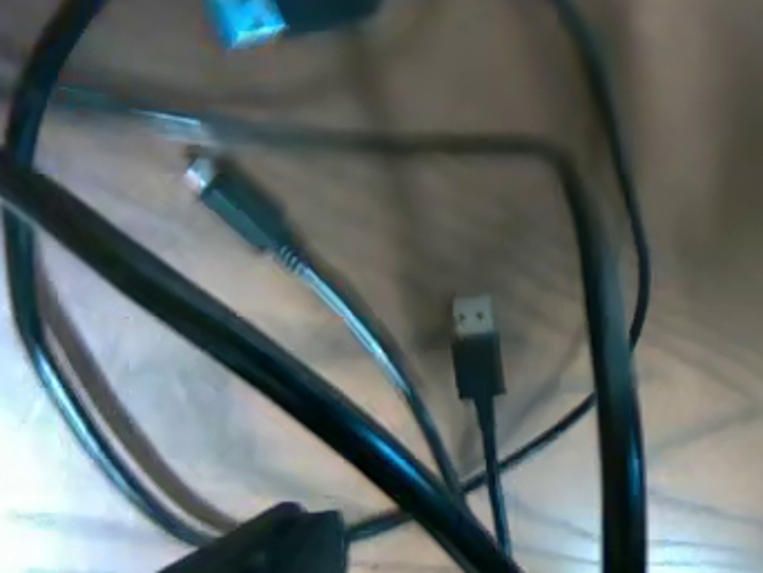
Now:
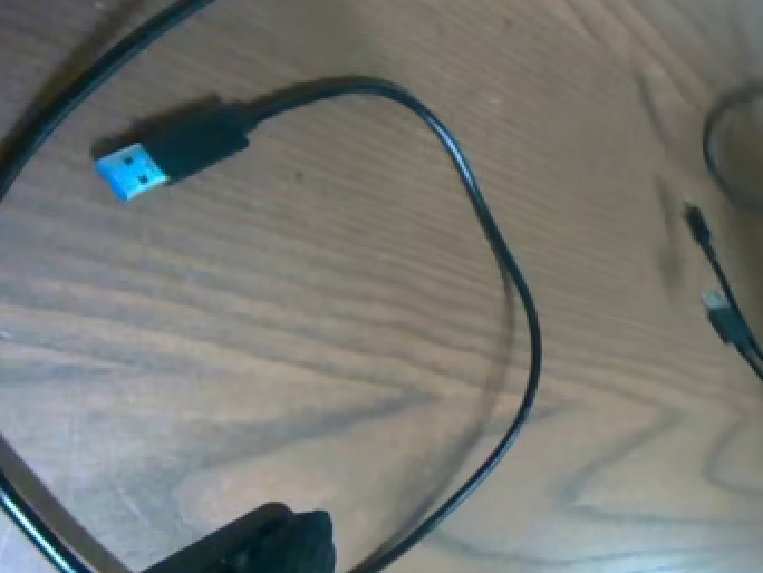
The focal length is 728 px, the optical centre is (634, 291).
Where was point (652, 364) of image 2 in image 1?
[748, 349]
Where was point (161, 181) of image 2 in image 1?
[277, 30]
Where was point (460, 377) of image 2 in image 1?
[553, 324]
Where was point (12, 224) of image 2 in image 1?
[103, 47]
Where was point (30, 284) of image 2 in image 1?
[111, 121]
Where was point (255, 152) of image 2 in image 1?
[385, 22]
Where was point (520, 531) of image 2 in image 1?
[577, 500]
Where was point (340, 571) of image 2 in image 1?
[385, 507]
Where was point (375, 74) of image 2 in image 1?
out of view
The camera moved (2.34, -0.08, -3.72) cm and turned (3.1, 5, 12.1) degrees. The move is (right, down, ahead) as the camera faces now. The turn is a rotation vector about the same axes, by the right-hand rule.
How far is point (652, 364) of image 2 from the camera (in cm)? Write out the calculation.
Same point in image 1: (748, 349)
Lens distortion: small
Corrected for the turn = (748, 349) rotated by (-3.1, -5, -12.1) degrees = (698, 369)
Disparity in x = 698 - 652 = 46 px
Pixels from centre = 698 - 634 = 64 px
Depth = (focal length · move right - pixels from centre · move ahead) / disparity = (728 · 2.34 - 64 · (-3.72)) / 46 = (1703.52 - (-238.08)) / 46 = 1941.6 / 46 = 42.2 cm
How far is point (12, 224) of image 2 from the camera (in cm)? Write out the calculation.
Same point in image 1: (103, 47)
Lens distortion: too large to triangulate
Estimated depth ≈ 18.3 cm
